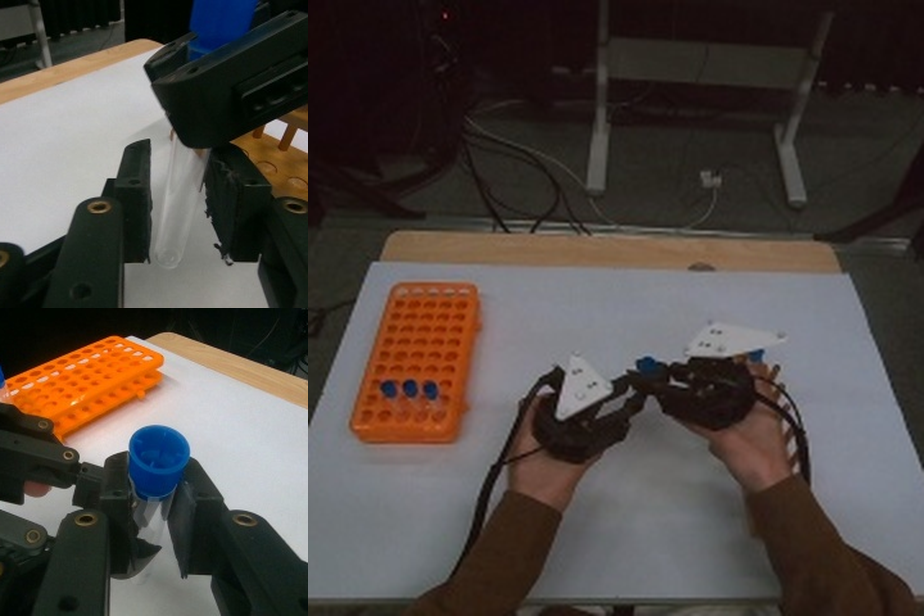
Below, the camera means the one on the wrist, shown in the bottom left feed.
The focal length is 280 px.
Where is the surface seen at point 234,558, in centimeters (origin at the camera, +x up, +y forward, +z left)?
(-2.2, 6.4, -1.8)

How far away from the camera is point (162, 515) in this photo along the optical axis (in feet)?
0.303

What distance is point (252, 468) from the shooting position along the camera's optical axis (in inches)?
12.16

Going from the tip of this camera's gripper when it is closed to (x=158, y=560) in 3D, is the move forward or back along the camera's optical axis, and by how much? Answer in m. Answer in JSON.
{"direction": "forward", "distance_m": 0.127}

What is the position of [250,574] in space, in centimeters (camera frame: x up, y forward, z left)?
(-2.2, 5.6, -1.9)

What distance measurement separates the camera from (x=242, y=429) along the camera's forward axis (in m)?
0.353

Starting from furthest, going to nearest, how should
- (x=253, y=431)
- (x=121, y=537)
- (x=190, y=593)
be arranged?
(x=253, y=431)
(x=190, y=593)
(x=121, y=537)

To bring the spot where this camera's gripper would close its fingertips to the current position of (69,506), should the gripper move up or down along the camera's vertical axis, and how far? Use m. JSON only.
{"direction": "down", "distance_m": 0.039}

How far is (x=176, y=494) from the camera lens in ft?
0.292

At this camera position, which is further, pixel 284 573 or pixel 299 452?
pixel 299 452

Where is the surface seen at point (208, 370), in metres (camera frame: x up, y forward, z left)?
(0.145, 0.451, -0.084)

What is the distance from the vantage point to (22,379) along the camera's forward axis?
1.230 feet

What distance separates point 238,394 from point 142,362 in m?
0.139

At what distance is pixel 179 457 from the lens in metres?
0.087

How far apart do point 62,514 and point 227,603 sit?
231mm

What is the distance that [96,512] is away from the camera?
0.071 m

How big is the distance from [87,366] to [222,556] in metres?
0.371

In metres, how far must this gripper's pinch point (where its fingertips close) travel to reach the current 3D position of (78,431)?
0.269

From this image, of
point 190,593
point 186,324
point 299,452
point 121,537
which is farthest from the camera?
point 186,324

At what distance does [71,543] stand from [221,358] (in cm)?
51.5

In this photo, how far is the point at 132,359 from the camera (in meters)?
0.392

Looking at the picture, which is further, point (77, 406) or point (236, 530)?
point (77, 406)

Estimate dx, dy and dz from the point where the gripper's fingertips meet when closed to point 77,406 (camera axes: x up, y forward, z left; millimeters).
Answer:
(74, 217, 88)

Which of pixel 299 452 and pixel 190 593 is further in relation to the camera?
pixel 299 452

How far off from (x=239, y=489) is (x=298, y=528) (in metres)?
0.060

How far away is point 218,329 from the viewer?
1.467 m

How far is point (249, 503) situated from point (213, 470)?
0.167 feet
